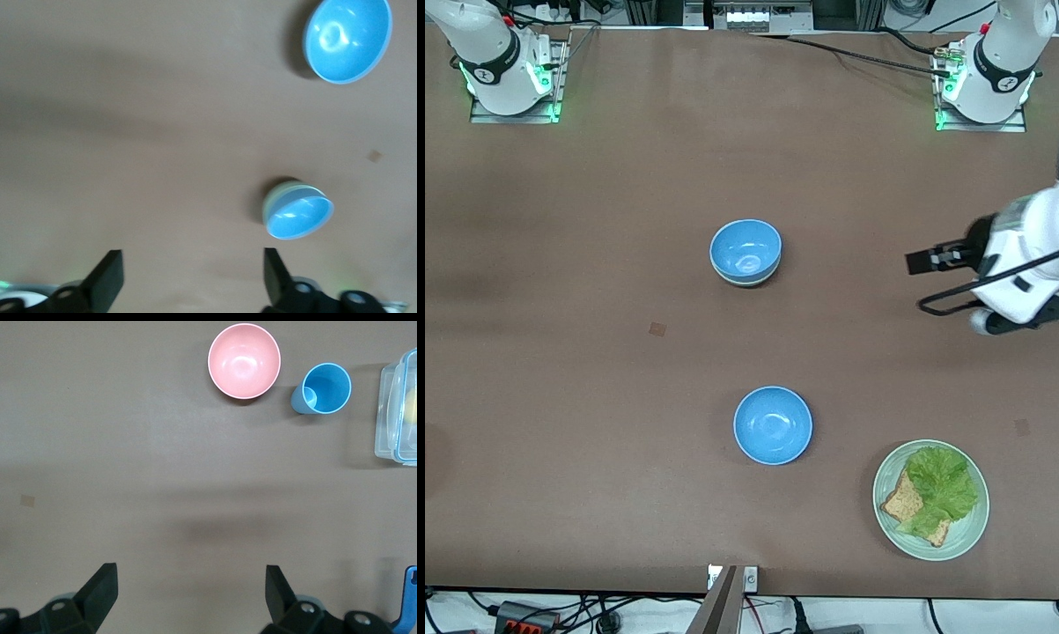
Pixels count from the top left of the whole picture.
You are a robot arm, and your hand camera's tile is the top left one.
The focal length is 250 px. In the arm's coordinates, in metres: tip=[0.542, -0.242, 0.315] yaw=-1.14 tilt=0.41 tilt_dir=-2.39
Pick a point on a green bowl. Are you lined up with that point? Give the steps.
Green bowl: pixel (276, 198)
Where the gripper would land: (179, 112)
Offset right in the picture: about 0.176 m
Offset up in the picture: about -0.166 m
Picture right, in the arm's axes = (cos(yaw), sin(yaw)) = (cos(-1.14), sin(-1.14)) = (0.418, -0.909)
Picture up, in the arm's axes = (-sin(yaw), cos(yaw)) = (0.909, 0.418)
Move = offset right * picture right + offset up * picture up = 0.176 * (0.418, -0.909) + (-0.166) * (0.909, 0.418) = (-0.077, -0.229) m
Goal = tip + move = (0.542, -0.242) + (-0.077, -0.229) = (0.465, -0.471) m
Length of the move = sqrt((-0.077)^2 + (-0.229)^2) = 0.242 m
Lined up (within 0.02 m)? 0.242 >= 0.02, so no
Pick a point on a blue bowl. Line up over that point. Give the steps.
Blue bowl: pixel (300, 218)
Where the gripper would land: (179, 112)
Offset right in the picture: about 0.239 m
Offset up in the picture: about -0.232 m
Picture right, in the arm's axes = (cos(yaw), sin(yaw)) = (cos(-1.14), sin(-1.14)) = (0.418, -0.909)
Picture up, in the arm's axes = (-sin(yaw), cos(yaw)) = (0.909, 0.418)
Move = offset right * picture right + offset up * picture up = 0.239 * (0.418, -0.909) + (-0.232) * (0.909, 0.418) = (-0.111, -0.314) m
Goal = tip + move = (0.542, -0.242) + (-0.111, -0.314) = (0.431, -0.556) m
Length of the move = sqrt((-0.111)^2 + (-0.314)^2) = 0.333 m
Lined up before moving (within 0.02 m)? 0.333 >= 0.02, so no
